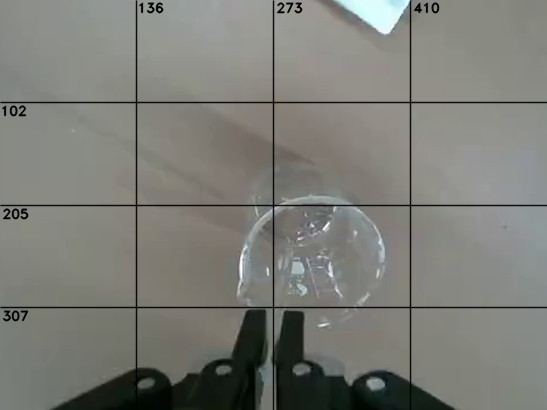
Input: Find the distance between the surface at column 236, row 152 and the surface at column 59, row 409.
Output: Roughly 228 millimetres
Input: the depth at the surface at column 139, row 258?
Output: Roughly 332 millimetres
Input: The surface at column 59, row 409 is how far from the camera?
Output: Roughly 99 millimetres
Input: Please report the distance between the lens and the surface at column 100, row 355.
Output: Roughly 356 millimetres
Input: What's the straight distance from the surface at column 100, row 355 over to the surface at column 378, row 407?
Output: Roughly 313 millimetres
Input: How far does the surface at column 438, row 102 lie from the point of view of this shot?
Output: Roughly 309 millimetres
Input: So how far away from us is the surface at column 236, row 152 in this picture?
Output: Roughly 311 millimetres
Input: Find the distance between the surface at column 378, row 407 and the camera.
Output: Roughly 96 millimetres
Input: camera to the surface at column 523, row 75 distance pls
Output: Roughly 306 millimetres
